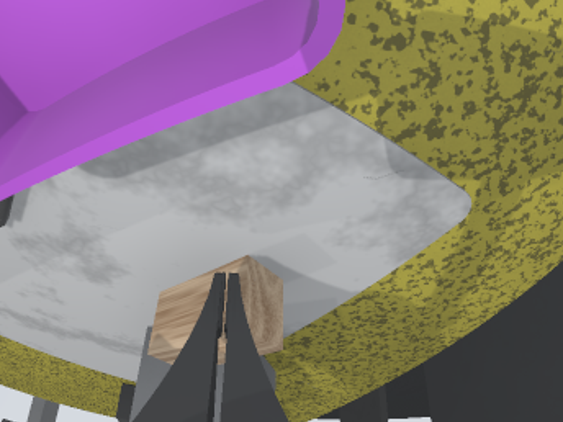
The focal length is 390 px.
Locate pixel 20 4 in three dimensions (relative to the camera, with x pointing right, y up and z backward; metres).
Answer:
(-0.063, 0.051, -0.070)

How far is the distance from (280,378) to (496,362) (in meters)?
0.469

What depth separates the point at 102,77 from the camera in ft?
0.284

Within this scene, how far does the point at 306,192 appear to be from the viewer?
0.126 metres

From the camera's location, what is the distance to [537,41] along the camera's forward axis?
0.085 m

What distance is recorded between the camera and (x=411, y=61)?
0.304ft

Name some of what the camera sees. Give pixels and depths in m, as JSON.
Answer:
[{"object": "block", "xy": [192, 296], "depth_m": 0.159}, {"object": "tray", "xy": [66, 10], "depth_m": 0.074}]

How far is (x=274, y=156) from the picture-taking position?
0.377 feet

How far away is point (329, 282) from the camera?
0.169m

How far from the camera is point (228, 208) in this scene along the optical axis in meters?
0.132

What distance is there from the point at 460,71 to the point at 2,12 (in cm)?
12.3

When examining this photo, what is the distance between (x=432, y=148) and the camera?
0.114 metres

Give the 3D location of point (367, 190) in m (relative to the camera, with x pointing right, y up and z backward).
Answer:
(0.029, 0.007, -0.126)
